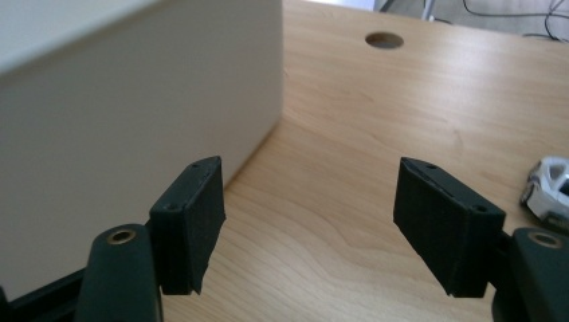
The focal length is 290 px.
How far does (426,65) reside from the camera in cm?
34.2

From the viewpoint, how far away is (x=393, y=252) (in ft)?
0.632

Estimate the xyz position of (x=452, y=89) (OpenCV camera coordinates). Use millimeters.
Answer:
(180, -76, 309)

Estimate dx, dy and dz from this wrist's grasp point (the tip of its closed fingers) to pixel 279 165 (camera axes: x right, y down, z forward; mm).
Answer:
(-12, -2, 135)

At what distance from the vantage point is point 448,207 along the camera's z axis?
0.073 meters

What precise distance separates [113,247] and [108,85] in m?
0.076

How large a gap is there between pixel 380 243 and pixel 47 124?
0.189 m

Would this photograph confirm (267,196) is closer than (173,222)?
No

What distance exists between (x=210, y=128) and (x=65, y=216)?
88 millimetres

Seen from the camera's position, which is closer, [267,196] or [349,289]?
[349,289]

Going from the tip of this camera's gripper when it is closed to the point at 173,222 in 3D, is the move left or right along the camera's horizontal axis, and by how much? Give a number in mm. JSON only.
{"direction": "left", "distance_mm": 34}

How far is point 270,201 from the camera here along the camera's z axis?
0.733 ft

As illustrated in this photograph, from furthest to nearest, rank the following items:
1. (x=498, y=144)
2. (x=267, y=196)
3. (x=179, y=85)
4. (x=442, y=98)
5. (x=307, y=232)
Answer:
(x=442, y=98), (x=498, y=144), (x=267, y=196), (x=307, y=232), (x=179, y=85)

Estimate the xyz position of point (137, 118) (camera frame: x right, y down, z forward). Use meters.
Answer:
(-0.066, -0.019, 0.130)

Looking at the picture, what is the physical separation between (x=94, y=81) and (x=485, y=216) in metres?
0.129

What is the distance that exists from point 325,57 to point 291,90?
0.081 m

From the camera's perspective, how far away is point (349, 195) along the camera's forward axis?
225 mm

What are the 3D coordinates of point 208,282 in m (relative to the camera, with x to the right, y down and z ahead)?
(-0.048, 0.078, 0.185)

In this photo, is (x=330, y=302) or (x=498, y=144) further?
(x=498, y=144)

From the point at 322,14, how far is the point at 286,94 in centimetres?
21.3

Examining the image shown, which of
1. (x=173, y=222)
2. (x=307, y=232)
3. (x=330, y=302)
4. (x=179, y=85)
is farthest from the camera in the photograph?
(x=307, y=232)

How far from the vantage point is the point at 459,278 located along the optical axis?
7.1 centimetres

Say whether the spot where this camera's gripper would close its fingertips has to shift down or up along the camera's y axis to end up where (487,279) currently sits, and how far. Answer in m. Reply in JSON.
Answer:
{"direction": "down", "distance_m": 0.022}

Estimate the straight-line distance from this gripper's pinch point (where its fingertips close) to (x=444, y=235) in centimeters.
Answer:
5.1

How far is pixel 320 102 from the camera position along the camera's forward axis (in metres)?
0.302

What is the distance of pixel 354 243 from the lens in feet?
0.650

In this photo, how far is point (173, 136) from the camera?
0.155 metres
